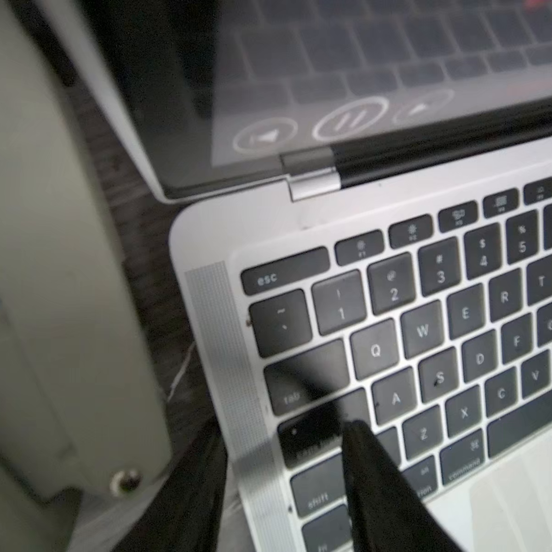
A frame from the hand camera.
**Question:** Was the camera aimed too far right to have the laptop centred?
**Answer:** no

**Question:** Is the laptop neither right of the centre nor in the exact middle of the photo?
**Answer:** no

